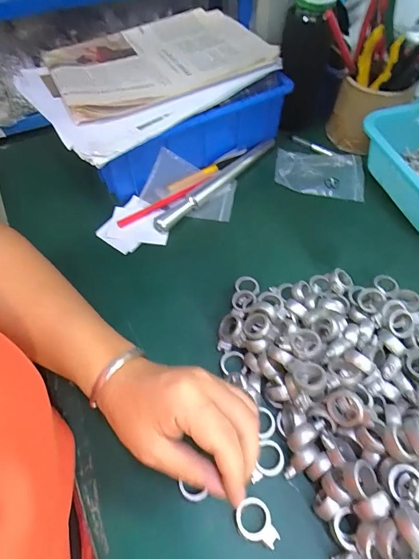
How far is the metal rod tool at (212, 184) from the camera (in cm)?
46.3
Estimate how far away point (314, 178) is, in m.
0.468
